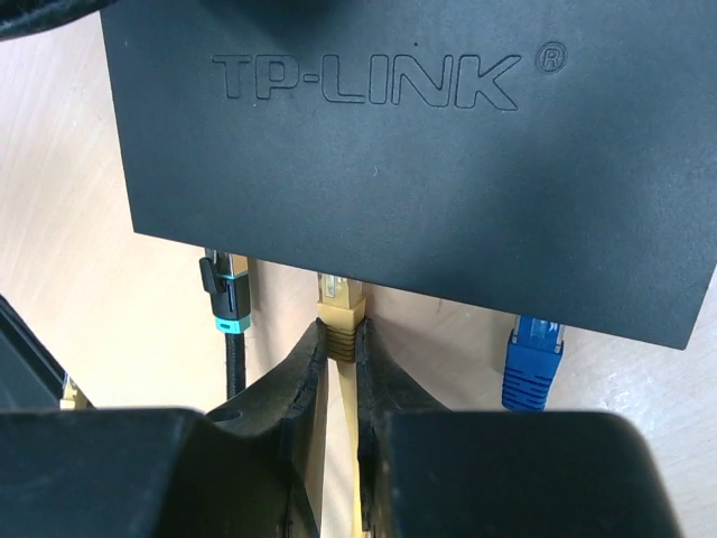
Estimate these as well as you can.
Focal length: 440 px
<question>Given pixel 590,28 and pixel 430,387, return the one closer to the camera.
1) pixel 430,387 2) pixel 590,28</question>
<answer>2</answer>
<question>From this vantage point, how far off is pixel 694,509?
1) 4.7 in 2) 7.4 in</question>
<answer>1</answer>
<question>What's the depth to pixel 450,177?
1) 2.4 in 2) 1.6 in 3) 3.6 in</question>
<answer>3</answer>
